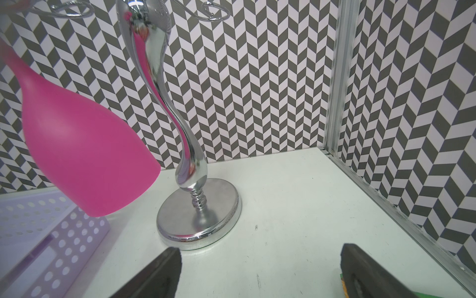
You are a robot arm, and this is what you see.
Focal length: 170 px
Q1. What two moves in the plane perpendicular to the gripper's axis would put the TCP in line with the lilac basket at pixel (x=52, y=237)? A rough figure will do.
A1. You'd move 0.23 m left and 0.08 m down.

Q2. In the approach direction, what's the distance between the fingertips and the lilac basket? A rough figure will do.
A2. About 0.07 m, forward only.

